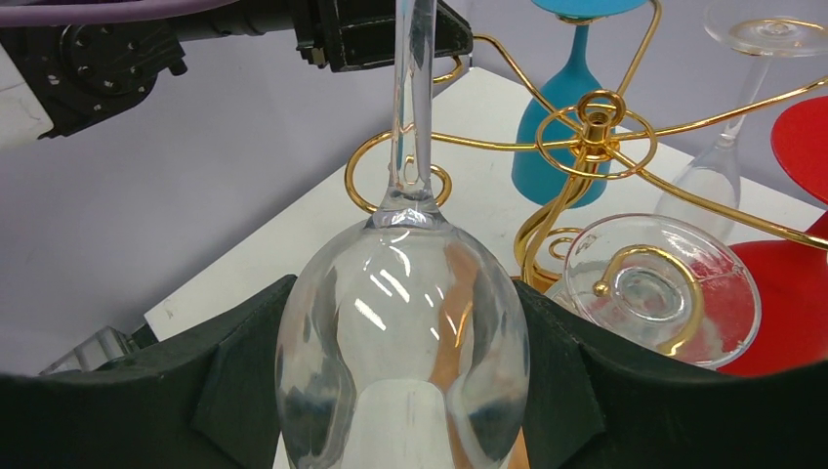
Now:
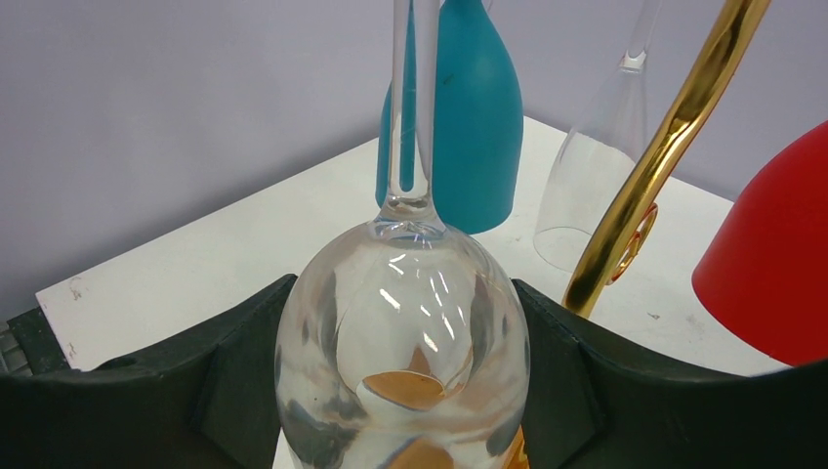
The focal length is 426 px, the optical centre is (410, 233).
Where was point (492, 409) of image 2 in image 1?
moved
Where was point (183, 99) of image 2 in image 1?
[211, 159]
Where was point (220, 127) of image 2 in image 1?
[245, 169]
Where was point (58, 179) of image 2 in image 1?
[138, 238]
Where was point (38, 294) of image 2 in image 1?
[146, 315]
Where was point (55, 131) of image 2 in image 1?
[128, 209]
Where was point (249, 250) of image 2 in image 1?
[283, 267]
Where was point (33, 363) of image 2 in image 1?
hidden
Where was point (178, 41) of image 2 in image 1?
[197, 119]
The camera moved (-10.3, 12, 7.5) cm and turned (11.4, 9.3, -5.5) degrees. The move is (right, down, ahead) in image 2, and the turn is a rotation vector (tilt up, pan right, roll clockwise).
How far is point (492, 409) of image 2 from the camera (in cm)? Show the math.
Same point in image 1: it moved, so can't triangulate
Depth by eye ≈ 9.3 cm
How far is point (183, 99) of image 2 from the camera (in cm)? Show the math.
Same point in image 1: (211, 159)
Lens distortion: small
Corrected for the turn = (211, 159) rotated by (-11.4, -9.3, 5.5) degrees = (129, 218)
Shift in y = 218 − 99 = 119 px
Pixels from centre = 218 − 233 = -15 px
Depth = (focal length × move down − pixels from centre × move ahead) ÷ shift = (426 × 12 − (-15) × 7.5) ÷ 119 = (5112 − (-112.5)) ÷ 119 = 5224.5 ÷ 119 = 43.9 cm
